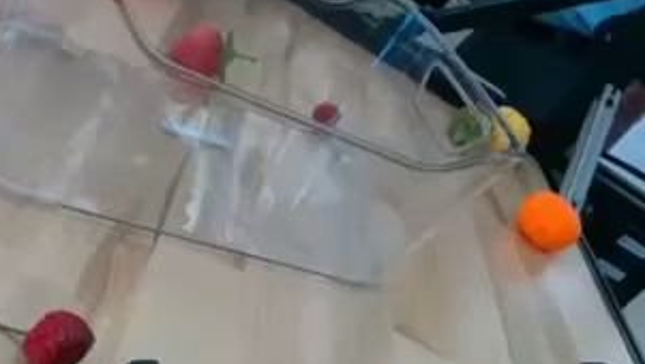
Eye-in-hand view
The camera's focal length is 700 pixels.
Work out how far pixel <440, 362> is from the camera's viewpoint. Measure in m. 0.301
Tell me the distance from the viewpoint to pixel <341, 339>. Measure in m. 0.275
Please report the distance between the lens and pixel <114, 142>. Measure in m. 0.274
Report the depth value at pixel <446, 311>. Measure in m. 0.333
